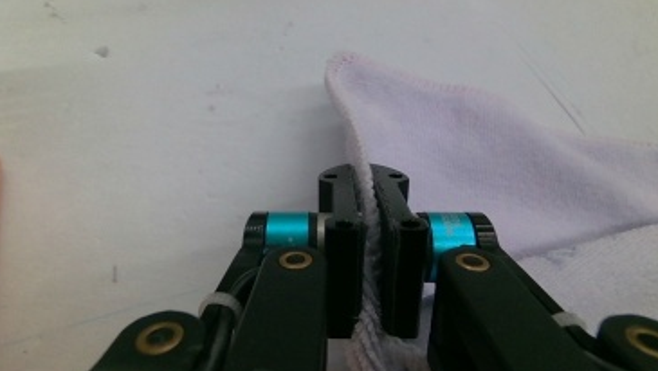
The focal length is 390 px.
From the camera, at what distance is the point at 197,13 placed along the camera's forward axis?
185 millimetres

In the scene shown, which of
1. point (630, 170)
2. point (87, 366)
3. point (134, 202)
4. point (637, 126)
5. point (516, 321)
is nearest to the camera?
point (516, 321)

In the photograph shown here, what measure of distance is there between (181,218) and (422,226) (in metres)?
0.085

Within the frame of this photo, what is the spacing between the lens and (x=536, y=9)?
21.4cm

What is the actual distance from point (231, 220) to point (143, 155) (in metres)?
0.043

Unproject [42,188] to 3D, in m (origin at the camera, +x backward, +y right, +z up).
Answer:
(-0.130, -0.097, -0.001)

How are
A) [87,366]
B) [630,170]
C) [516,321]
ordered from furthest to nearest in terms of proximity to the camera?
[630,170], [87,366], [516,321]

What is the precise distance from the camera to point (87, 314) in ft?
0.366

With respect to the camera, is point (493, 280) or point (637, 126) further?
point (637, 126)

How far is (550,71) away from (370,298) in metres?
0.160

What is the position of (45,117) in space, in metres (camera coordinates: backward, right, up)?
(-0.145, -0.107, 0.026)

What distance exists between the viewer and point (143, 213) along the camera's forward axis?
0.424ft

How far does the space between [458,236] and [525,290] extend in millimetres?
19

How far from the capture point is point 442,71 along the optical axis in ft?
0.591

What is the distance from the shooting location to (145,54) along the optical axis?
167 millimetres

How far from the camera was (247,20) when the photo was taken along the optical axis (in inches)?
7.29

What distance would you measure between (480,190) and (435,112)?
0.036 meters

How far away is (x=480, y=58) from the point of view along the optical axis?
188mm

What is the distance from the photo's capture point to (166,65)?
165 millimetres

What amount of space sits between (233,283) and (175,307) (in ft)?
0.182

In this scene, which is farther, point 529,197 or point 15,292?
point 529,197

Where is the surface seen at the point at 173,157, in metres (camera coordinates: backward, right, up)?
(-0.142, -0.057, 0.010)
